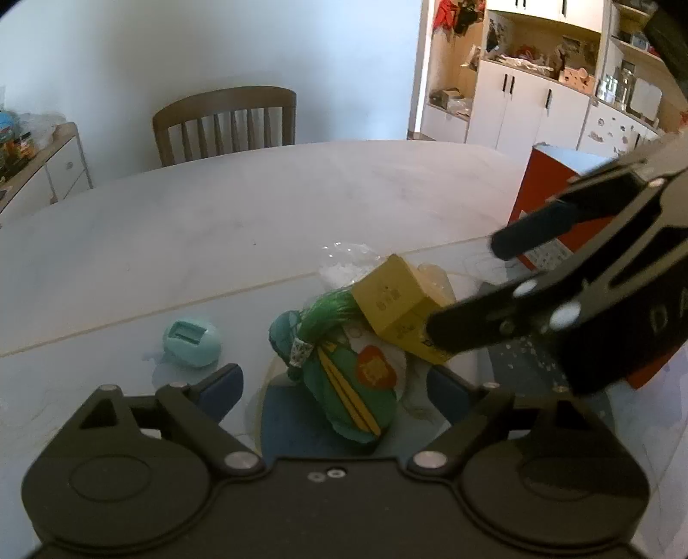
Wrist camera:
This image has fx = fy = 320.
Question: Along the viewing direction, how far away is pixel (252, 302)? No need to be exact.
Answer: 226 mm

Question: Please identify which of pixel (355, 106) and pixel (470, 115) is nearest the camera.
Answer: Pixel (355, 106)

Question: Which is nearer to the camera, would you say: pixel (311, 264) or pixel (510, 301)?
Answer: Pixel (510, 301)

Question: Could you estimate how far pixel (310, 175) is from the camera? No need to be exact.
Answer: 380 mm

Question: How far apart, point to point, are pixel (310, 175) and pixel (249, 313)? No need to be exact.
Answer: 230 mm

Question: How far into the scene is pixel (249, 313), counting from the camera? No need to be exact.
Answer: 218 mm

